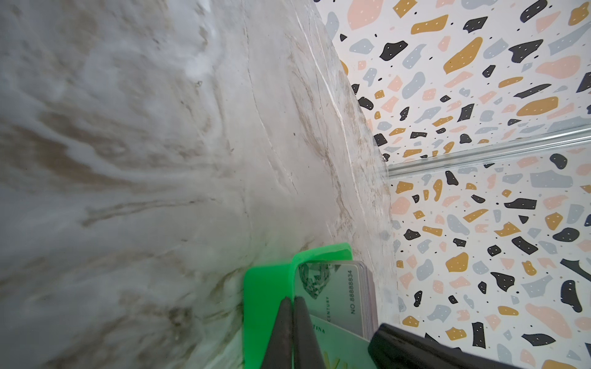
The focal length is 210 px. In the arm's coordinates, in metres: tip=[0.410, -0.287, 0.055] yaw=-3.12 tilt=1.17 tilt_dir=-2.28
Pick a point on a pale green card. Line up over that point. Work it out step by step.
Pale green card: at (338, 342)
Spot straight below the gripper: (261, 304)
Gap right in the image ≈ 0.040 m
Gap up in the image ≈ -0.023 m
Image right, in the arm's axes = (cos(yaw), sin(yaw)) = (cos(-3.12), sin(-3.12)) = (-1.000, -0.022)
Image up, in the arm's axes = (-sin(yaw), cos(yaw)) = (0.022, -1.000)
Move = gap right × image right + gap up × image up = 0.040 × (-1.000, -0.022) + (-0.023) × (0.022, -1.000) = (-0.041, 0.022) m
Goal = tip + move = (0.410, -0.287) + (-0.041, 0.022) = (0.369, -0.265) m
Distance to move = √((-0.041)² + 0.022²) = 0.047 m
Lined up to begin with (within 0.02 m)? 0.047 ≥ 0.02, so no
